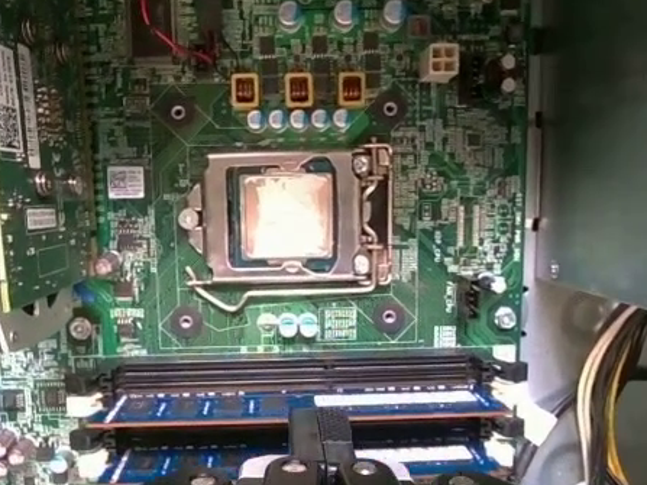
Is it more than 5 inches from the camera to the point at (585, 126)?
Yes.
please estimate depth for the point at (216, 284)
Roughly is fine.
I'd estimate 0.21 meters.
